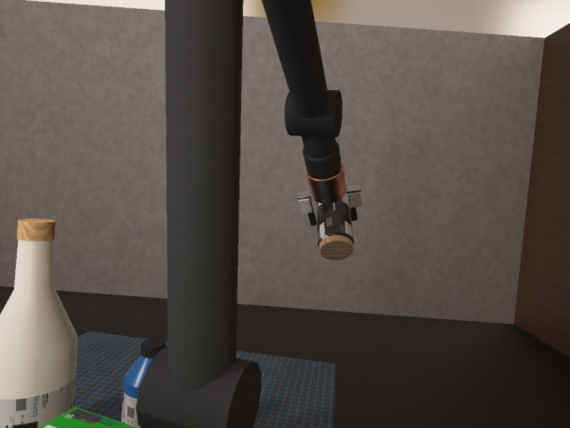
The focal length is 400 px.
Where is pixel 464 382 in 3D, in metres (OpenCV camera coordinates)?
(1.043, 0.981, 2.340)

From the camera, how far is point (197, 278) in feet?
0.971

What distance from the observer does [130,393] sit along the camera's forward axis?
19.22 inches

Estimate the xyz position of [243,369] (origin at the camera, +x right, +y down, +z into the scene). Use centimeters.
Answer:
(-3.3, 12.3, 32.0)

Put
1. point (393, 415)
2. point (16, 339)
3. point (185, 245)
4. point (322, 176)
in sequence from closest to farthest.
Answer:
point (185, 245) → point (16, 339) → point (322, 176) → point (393, 415)

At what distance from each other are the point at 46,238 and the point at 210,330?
0.611 feet

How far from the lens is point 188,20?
26.8 cm

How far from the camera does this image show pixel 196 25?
26.8cm

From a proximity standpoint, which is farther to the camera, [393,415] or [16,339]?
[393,415]

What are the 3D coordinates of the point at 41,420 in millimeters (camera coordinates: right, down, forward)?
(-217, 183, 358)

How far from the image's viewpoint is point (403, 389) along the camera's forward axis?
86.96 inches

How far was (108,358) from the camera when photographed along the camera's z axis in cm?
77.2

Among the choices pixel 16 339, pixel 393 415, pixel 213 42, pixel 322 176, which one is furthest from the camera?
pixel 393 415

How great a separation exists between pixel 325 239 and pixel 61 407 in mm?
521

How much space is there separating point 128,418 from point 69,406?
125 millimetres

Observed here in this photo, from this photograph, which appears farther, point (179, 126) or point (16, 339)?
point (16, 339)

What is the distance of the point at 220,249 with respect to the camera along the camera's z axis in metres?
0.298

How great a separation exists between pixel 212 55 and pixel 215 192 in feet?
0.305

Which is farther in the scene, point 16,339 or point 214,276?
point 16,339

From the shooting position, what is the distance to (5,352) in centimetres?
34.5

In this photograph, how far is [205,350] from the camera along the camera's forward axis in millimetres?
307

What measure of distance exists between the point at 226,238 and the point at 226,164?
0.180 ft

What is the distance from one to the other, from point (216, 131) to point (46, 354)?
255 mm
